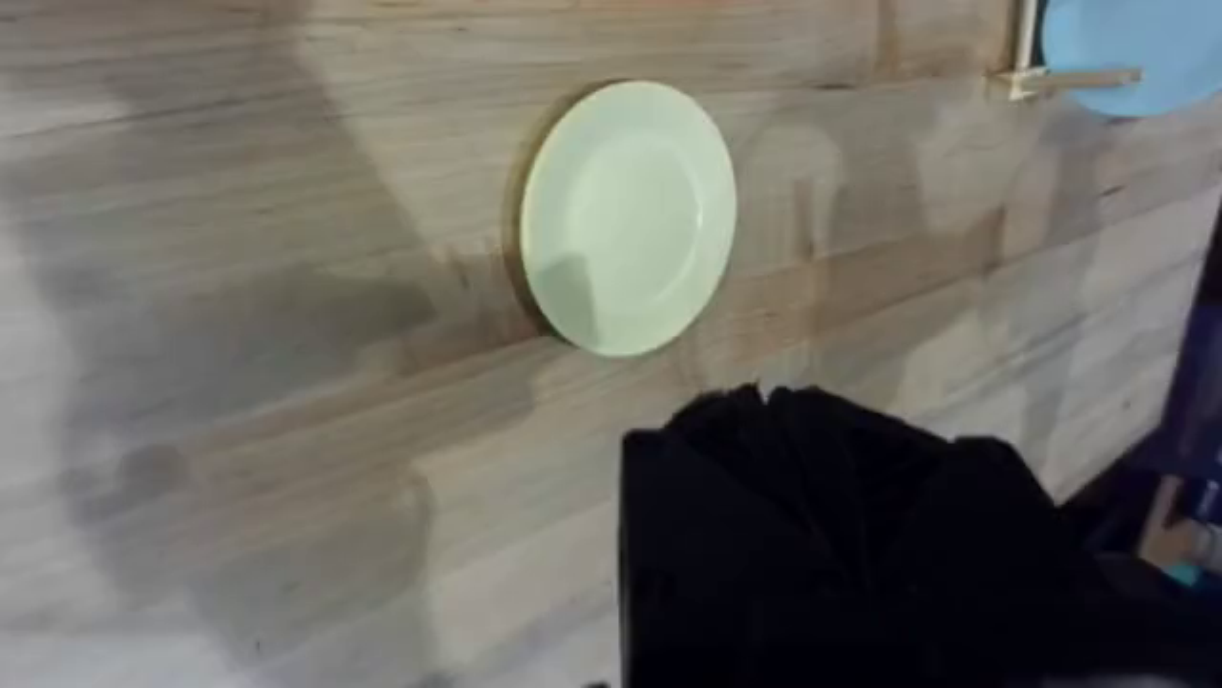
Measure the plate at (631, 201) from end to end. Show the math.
Actual size ≈ 11.4 cm
Opposite edges: (628, 83), (628, 354)
Apparent size = 354 - 83 = 271 px
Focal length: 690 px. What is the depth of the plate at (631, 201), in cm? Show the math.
Distance = focal length · actual size / apparent size = 690 · 11.4 / 271 = 29.0 cm
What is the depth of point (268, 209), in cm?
21.8
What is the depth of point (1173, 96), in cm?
41.4
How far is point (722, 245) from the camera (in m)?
0.330
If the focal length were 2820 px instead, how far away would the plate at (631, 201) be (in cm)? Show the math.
Distance = focal length · actual size / apparent size = 2820 · 11.4 / 271 = 118.6 cm
